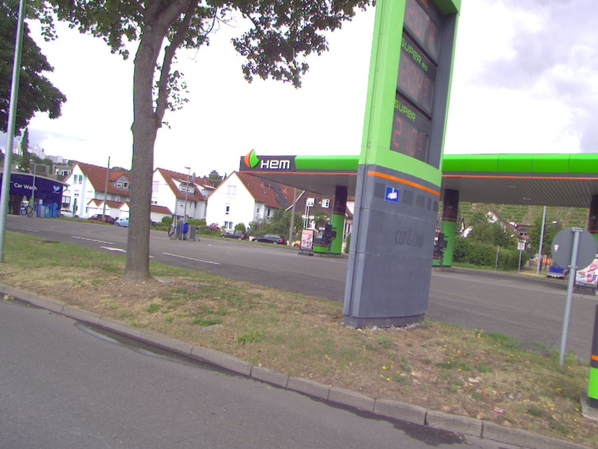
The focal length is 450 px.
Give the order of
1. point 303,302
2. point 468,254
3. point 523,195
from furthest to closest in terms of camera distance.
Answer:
point 468,254, point 523,195, point 303,302

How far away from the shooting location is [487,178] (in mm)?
20493

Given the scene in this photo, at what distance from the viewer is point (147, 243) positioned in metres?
9.07

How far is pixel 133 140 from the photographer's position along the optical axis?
9050mm

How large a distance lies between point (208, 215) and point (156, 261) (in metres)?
61.5

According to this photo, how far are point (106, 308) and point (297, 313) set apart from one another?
2984 millimetres

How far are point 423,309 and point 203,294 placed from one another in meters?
3.96

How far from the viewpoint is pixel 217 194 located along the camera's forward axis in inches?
2923

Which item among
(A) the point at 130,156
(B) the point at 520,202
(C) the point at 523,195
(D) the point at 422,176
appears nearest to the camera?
(D) the point at 422,176

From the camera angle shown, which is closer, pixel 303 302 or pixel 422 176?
pixel 422 176

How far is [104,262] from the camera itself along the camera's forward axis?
40.2 feet

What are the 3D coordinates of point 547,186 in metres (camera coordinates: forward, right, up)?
(20.37, 11.59, 1.72)

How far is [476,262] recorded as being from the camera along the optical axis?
177 feet

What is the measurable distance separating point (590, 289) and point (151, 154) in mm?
18516

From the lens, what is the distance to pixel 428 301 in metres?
7.59

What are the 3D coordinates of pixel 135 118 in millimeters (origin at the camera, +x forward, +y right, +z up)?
(9001, -3049, 1905)

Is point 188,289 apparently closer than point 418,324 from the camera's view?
No

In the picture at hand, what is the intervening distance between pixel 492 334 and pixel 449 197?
1772 centimetres

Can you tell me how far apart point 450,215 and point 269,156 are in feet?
36.6

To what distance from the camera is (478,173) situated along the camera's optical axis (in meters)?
20.2

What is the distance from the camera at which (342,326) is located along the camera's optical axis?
651 centimetres

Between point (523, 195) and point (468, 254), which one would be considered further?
point (468, 254)

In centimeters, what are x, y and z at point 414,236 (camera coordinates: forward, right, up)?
(699, 181, -18)
